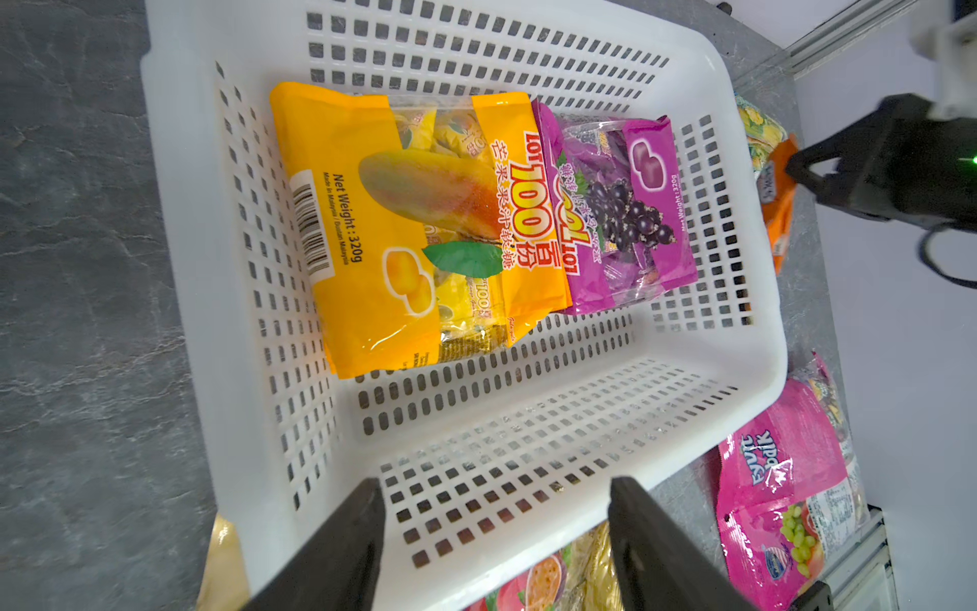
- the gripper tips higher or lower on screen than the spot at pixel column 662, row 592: Higher.
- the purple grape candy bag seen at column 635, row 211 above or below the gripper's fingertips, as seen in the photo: Above.
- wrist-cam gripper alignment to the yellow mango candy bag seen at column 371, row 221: Left: 6 cm, then up: 4 cm.
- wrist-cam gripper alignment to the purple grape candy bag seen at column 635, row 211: Right: 11 cm, then up: 3 cm.
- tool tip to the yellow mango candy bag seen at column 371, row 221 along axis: 10 cm.
